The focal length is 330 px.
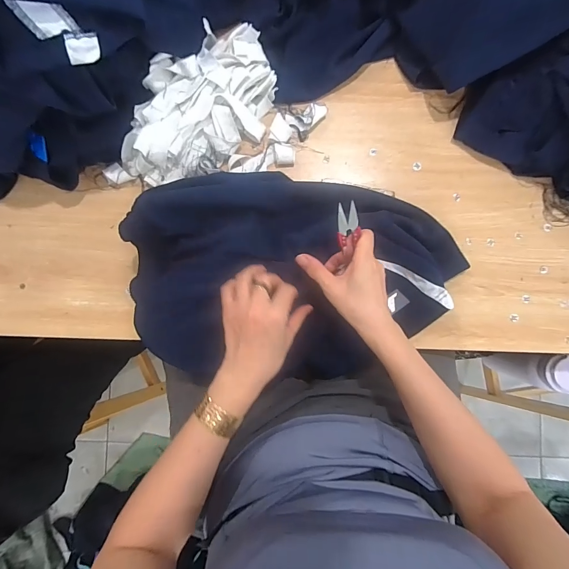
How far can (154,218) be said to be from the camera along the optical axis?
0.397 meters

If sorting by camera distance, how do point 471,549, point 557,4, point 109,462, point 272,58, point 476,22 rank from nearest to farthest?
1. point 471,549
2. point 557,4
3. point 476,22
4. point 272,58
5. point 109,462

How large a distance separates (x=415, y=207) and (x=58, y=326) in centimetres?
53.1

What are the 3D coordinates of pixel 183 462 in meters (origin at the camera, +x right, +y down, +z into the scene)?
(-0.101, 0.178, 0.333)

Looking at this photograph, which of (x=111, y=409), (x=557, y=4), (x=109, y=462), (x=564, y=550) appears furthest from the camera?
(x=109, y=462)

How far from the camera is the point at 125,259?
1.576 feet

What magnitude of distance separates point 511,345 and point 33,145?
675 mm

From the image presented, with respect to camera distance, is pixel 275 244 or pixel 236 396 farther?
pixel 275 244

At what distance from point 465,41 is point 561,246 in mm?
302

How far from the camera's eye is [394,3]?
44.2 cm

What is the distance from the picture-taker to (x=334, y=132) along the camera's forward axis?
0.483 m

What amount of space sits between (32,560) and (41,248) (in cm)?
129.4

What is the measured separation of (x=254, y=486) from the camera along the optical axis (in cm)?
36.0

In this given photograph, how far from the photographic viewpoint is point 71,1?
1.002ft

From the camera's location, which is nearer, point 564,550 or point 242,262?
point 564,550

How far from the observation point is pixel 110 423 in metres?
1.212

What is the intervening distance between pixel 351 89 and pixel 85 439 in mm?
1358

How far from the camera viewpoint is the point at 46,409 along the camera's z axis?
1.879ft

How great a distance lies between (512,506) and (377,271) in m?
0.242

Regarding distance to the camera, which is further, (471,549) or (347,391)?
(347,391)

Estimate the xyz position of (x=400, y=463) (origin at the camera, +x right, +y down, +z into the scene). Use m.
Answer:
(0.126, 0.193, 0.360)

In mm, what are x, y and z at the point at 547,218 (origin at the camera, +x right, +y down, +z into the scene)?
(369, -93, 468)

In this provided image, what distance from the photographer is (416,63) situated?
463mm
